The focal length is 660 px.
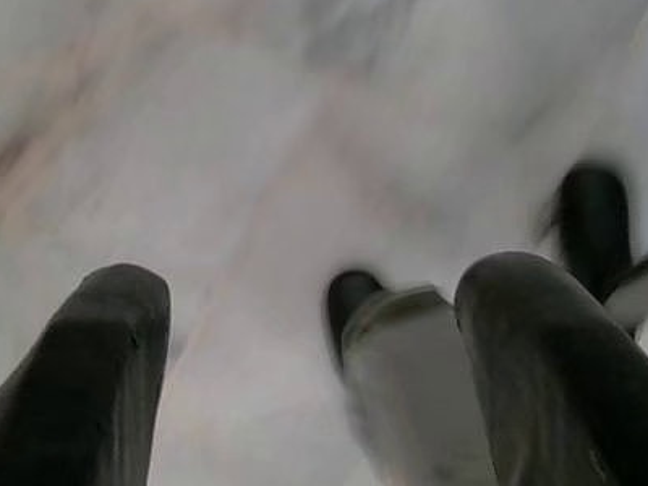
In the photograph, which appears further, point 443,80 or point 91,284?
point 443,80

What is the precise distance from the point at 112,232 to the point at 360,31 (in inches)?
12.33

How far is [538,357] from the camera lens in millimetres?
77

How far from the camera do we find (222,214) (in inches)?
25.60

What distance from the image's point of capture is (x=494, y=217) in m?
0.67

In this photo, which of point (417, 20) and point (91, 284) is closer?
point (91, 284)

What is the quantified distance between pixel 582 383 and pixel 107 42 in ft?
2.07

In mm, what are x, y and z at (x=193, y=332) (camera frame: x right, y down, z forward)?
(-135, 93, 667)

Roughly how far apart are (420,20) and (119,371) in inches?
24.42

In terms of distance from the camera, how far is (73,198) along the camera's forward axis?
0.64 m

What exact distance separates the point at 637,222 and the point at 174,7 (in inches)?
19.80

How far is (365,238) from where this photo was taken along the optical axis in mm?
663

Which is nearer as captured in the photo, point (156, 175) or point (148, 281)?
point (148, 281)

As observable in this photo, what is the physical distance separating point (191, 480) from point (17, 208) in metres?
0.34

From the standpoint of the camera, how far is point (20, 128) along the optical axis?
0.62 m

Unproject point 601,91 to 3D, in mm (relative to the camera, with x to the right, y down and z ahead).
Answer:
(267, -146, 655)

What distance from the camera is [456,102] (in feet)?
2.13

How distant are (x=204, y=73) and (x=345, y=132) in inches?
5.82

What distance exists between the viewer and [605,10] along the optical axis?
644mm

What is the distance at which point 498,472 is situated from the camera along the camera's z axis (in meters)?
0.09

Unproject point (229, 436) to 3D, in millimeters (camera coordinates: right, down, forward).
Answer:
(-101, 205, 683)
